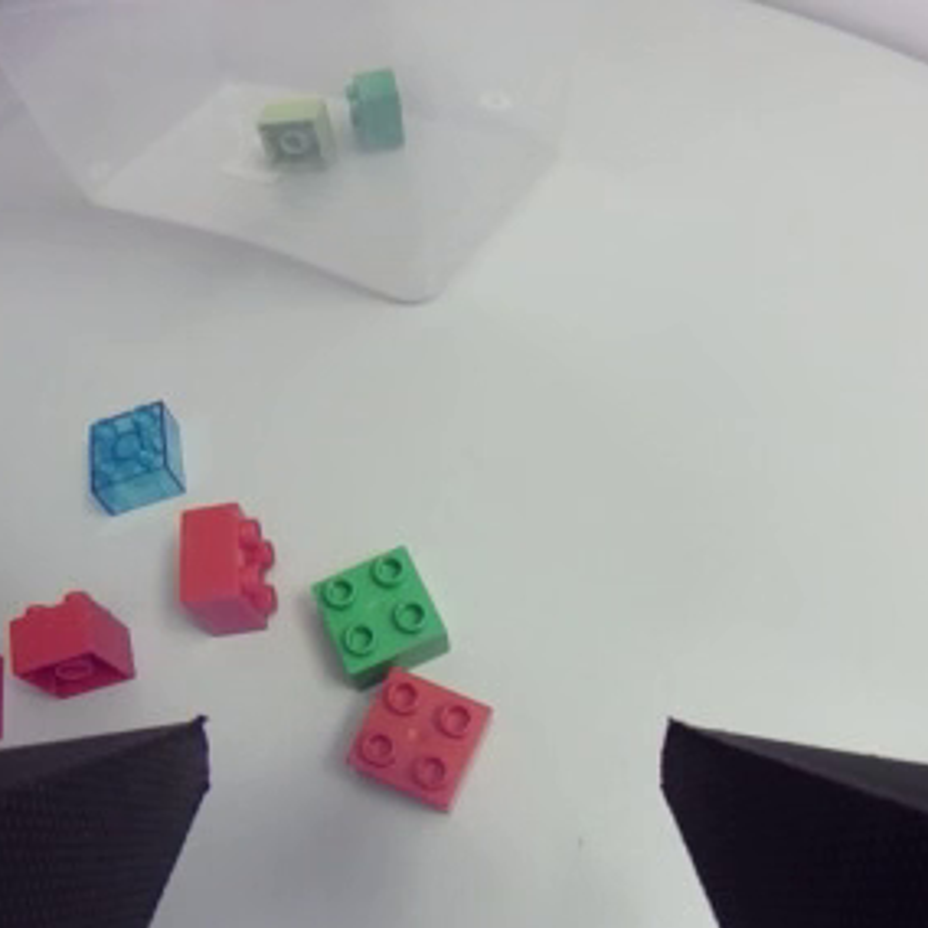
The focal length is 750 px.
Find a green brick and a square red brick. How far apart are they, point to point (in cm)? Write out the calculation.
Green brick: at (387, 609), depth: about 21.9 cm
Square red brick: at (416, 736), depth: about 20.2 cm
Gap across the image: about 3.6 cm
Depth gap = 21.9 - 20.2 = 1.7 cm
Distance = sqrt(gap across the image^2 + depth gap^2) = sqrt(3.6^2 + 1.7^2) = 4.0 cm
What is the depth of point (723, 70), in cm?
37.7
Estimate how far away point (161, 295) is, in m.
0.311
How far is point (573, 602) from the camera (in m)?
0.236
